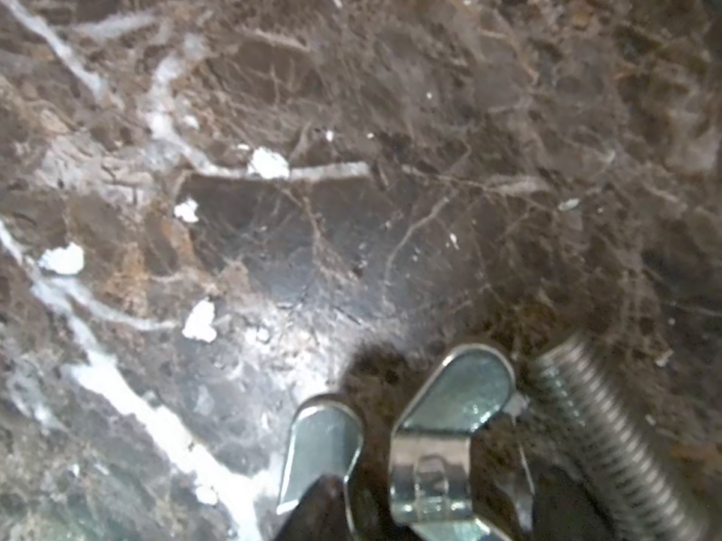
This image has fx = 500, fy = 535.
<question>Does the gap between the lens and the long silver screw at pixel (x=618, y=468) exceed 5.1 centimeters? Yes or no?</question>
<answer>yes</answer>
<question>Find the real distance, not the image one, between the long silver screw at pixel (x=618, y=468) and the wing nut at pixel (x=446, y=468).</question>
<answer>3.2 centimeters</answer>
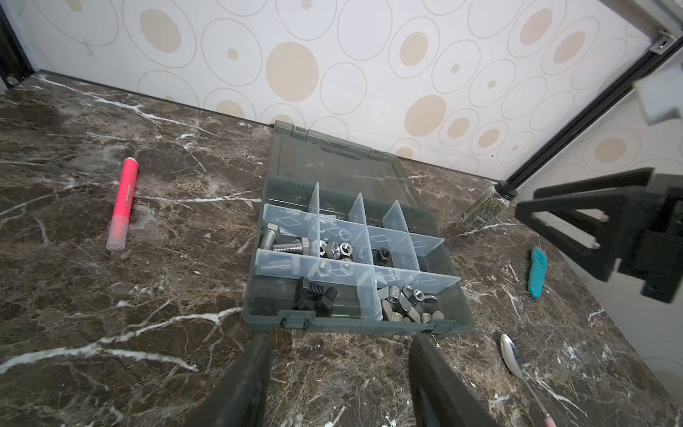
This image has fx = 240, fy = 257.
<question>Does the gap between the lens and the organizer box at pixel (x=369, y=326) exceed 12 centimeters? Yes or no?</question>
<answer>yes</answer>
<question>Find the real distance, not the image one, between the organizer box at pixel (x=369, y=326) and the containers at pixel (x=425, y=243).</question>
<answer>18.2 centimeters</answer>
